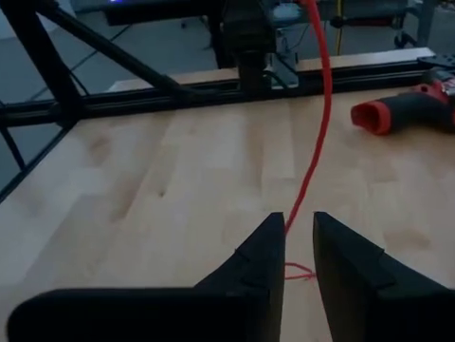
How much do the fingers need to go left or right to get in line with the red-and-black power drill? Report lengths in cm. Leave out the unit. Count right as positive.
+22.8
depth of the red-and-black power drill
Report lengths in cm. Leave out the unit.
41.8
